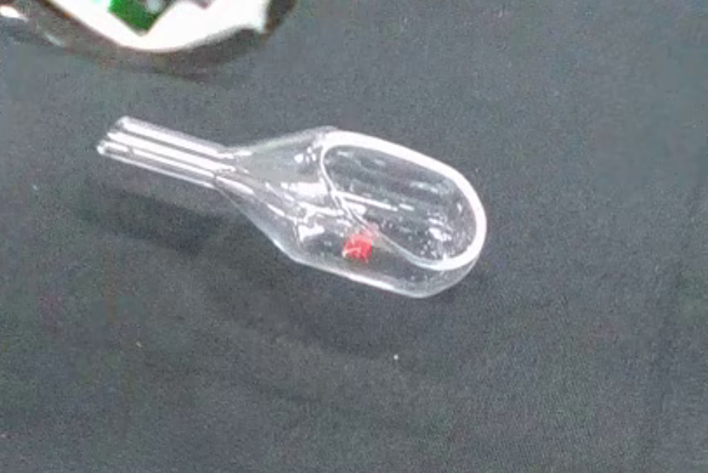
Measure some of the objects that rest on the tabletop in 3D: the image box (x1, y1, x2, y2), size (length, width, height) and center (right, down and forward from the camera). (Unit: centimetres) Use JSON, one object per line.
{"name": "clear glass scoop", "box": [98, 119, 487, 297], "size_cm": [10.7, 3.1, 2.2], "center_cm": [-1.8, -1.2, 29.0]}

